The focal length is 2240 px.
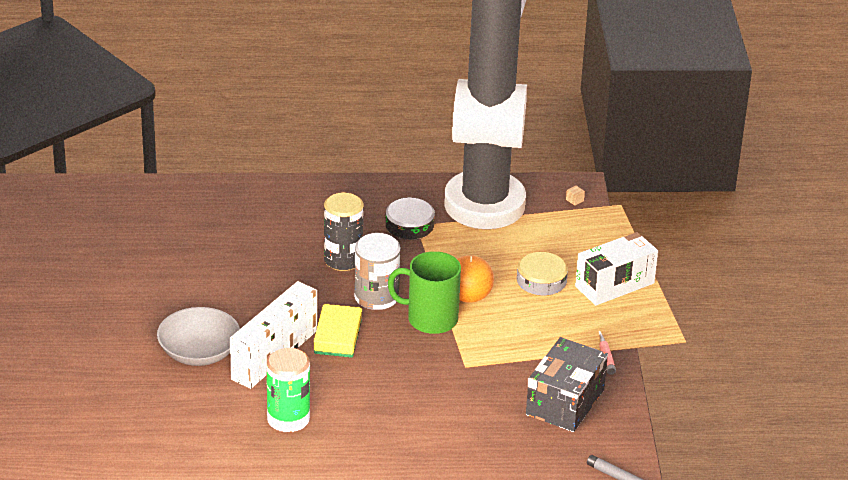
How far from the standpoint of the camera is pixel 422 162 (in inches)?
216.08

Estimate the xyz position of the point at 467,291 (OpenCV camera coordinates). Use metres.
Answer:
(0.072, 0.085, 3.699)

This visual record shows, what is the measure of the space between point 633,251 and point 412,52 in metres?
2.23

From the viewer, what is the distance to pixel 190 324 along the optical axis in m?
3.65

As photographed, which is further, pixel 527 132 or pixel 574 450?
pixel 527 132

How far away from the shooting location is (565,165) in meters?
5.50

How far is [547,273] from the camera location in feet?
12.32

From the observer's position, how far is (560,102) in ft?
18.77

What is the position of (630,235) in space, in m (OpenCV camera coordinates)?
(0.349, -0.008, 3.786)

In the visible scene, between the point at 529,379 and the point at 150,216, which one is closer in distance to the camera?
the point at 529,379

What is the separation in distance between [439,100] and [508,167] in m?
1.84

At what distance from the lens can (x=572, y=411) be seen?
11.383 ft

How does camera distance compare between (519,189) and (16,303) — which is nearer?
(16,303)

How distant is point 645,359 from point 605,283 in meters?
1.21

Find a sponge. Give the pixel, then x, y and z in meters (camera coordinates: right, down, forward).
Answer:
(337,330), at (-0.140, 0.147, 3.633)

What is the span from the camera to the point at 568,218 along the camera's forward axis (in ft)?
12.93

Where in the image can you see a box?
[566,384]

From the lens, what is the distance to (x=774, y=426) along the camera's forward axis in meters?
4.75

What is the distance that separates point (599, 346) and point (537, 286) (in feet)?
0.54
